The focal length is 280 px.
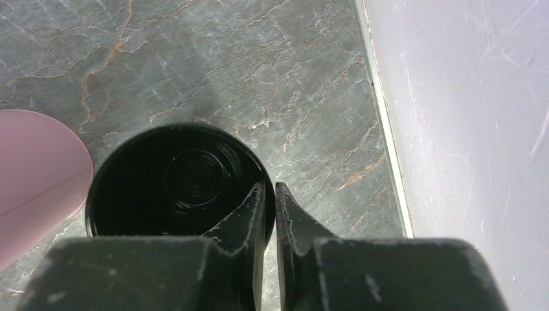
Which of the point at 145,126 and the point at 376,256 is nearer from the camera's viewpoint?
the point at 376,256

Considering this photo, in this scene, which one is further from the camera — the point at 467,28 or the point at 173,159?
the point at 467,28

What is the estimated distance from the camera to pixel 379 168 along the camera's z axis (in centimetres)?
33.2

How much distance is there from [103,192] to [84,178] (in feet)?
0.394

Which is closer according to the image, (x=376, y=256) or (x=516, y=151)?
(x=376, y=256)

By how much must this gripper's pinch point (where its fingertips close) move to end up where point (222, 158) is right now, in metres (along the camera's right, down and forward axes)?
(-0.034, -0.015, 0.048)

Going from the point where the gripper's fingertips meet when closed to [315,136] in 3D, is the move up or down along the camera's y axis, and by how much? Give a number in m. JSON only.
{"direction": "up", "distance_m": 0.039}

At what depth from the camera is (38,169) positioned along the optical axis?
173mm

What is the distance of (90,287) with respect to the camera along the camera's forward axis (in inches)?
1.20

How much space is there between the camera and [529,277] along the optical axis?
0.846 feet

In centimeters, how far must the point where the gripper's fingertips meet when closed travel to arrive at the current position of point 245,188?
5.0

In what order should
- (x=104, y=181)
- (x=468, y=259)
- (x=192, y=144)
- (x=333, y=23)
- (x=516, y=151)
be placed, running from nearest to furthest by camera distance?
1. (x=468, y=259)
2. (x=104, y=181)
3. (x=192, y=144)
4. (x=516, y=151)
5. (x=333, y=23)

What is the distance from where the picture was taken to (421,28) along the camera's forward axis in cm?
27.8

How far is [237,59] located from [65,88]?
0.151 m

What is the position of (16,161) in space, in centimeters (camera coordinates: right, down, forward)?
(-14.8, 0.3, 16.0)

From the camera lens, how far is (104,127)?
25.0 cm

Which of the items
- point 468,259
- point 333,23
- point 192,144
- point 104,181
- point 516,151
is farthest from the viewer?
point 333,23

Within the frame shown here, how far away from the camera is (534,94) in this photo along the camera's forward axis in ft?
0.660

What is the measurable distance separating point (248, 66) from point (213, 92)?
0.043 meters

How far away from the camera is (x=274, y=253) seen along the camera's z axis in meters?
0.314

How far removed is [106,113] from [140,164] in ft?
0.391

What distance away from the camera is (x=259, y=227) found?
92 mm

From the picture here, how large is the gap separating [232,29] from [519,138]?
0.262 m

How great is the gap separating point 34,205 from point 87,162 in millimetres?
86

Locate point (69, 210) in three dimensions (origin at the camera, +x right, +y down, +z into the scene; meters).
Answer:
(-0.165, 0.043, 0.224)

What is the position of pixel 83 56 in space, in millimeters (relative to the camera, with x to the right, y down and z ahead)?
(-162, -86, 237)

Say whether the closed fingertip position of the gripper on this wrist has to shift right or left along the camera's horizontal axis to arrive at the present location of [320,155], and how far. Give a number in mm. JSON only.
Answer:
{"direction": "right", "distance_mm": 54}
